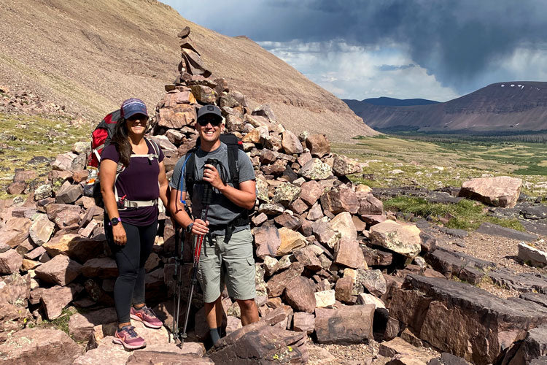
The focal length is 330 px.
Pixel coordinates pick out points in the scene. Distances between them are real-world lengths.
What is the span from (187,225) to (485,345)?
16.1ft

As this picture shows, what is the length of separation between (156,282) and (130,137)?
3.41m

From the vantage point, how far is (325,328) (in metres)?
6.23

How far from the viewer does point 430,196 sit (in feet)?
59.9

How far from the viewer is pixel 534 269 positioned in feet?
32.2

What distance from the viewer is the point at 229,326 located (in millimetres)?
5926

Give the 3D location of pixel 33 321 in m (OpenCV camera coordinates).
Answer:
(-4.57, 2.64, 6.27)

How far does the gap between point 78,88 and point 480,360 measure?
213ft

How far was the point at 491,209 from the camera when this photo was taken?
628 inches

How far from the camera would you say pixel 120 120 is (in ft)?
15.3

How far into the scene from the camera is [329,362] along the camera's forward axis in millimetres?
5477

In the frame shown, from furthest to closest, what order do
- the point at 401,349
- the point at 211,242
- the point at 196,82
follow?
the point at 196,82
the point at 401,349
the point at 211,242

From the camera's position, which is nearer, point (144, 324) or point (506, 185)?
point (144, 324)

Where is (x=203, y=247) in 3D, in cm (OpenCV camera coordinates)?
(-104, 95, 486)

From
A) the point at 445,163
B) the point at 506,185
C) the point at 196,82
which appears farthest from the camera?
the point at 445,163

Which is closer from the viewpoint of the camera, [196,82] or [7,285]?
[7,285]

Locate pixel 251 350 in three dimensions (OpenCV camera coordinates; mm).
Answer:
(-279, 2170, 4273)

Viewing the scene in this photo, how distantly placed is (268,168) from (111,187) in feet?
20.3

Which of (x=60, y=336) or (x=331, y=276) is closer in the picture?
(x=60, y=336)

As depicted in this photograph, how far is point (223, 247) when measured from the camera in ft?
15.8

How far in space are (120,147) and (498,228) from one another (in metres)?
14.4

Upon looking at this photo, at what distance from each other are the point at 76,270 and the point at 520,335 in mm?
8000

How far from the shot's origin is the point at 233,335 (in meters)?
4.61
